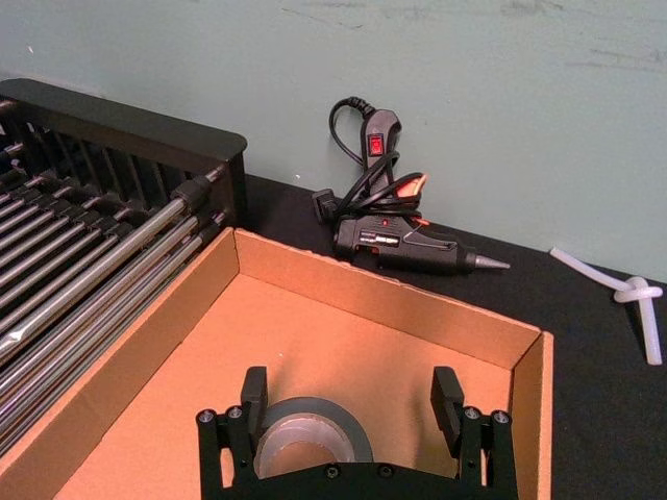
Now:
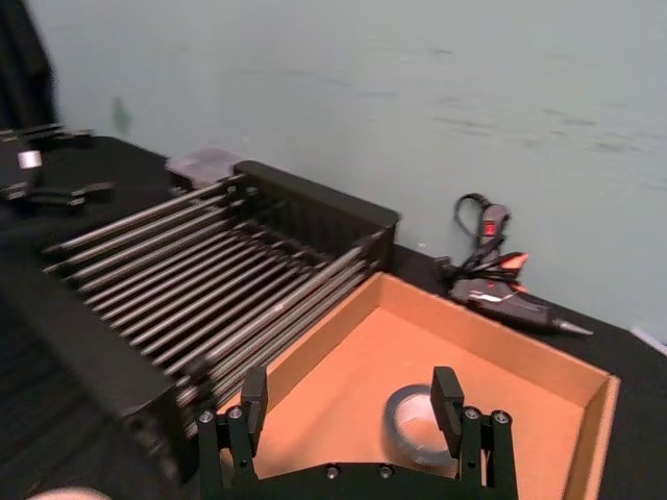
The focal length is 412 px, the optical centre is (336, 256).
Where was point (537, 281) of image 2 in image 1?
[441, 207]
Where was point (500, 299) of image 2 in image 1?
[399, 239]
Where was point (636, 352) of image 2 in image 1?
[558, 279]
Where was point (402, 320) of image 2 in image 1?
[275, 287]
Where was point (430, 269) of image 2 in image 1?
[310, 207]
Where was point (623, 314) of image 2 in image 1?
[541, 234]
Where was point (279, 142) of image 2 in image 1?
[77, 49]
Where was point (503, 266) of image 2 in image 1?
[399, 194]
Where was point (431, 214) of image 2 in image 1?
[301, 133]
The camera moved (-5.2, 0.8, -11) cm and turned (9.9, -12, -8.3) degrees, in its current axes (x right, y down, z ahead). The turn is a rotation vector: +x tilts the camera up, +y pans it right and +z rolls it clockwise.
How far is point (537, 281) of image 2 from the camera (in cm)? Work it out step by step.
In image 1: (441, 207)
Lens distortion: small
With the camera's turn undone = (441, 207) rotated by (-9.9, 12, 8.3) degrees = (540, 301)
Disparity in y = 301 - 281 = 20 px
Pixels from centre = 301 - 256 = 45 px
Depth = (focal length * move down - pixels from centre * move ahead) / disparity = (412 * 0.8 - 45 * (-11)) / 20 = (329.6 - (-495)) / 20 = 824.6 / 20 = 41.2 cm
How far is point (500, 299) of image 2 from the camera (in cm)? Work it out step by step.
In image 1: (399, 239)
Lens distortion: small
With the camera's turn undone = (399, 239) rotated by (-9.9, 12, 8.3) degrees = (489, 328)
Disparity in y = 328 - 299 = 29 px
Pixels from centre = 328 - 256 = 72 px
Depth = (focal length * move down - pixels from centre * move ahead) / disparity = (412 * 0.8 - 72 * (-11)) / 29 = (329.6 - (-792)) / 29 = 1121.6 / 29 = 38.7 cm
